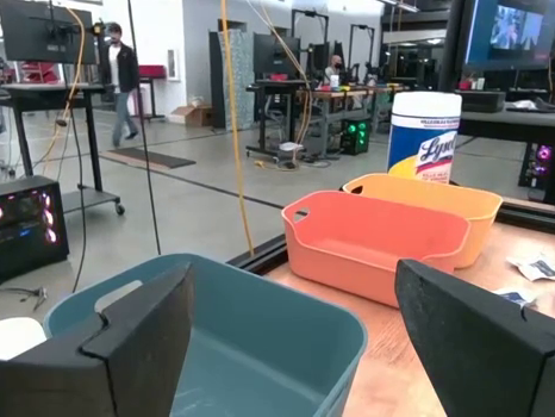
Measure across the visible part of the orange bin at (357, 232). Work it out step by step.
Actual size ≈ 19.0 cm
Opposite edges: (286, 233), (454, 266)
Size in the image = √((454 - 286)² + (266 - 233)²) = 171 px
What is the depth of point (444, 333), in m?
0.082
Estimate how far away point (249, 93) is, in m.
4.463
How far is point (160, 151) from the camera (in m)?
4.168
